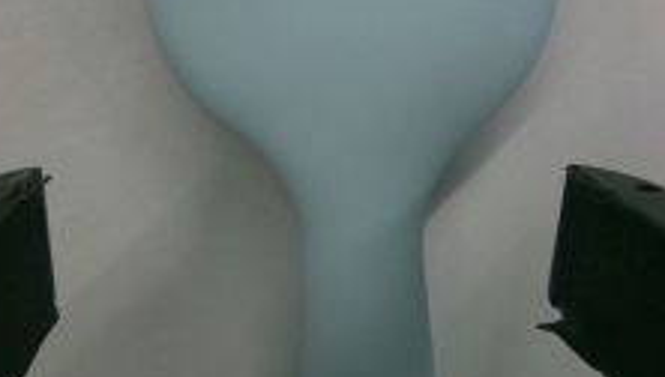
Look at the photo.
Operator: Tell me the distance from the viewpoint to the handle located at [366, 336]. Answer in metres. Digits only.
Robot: 0.092
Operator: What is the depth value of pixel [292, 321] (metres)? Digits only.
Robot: 0.135
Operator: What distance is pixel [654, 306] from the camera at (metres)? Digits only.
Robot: 0.083
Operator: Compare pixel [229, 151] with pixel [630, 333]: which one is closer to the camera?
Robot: pixel [630, 333]
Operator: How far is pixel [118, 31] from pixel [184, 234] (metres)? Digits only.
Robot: 0.047
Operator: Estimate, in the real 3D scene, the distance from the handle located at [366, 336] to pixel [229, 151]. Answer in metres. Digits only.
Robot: 0.059
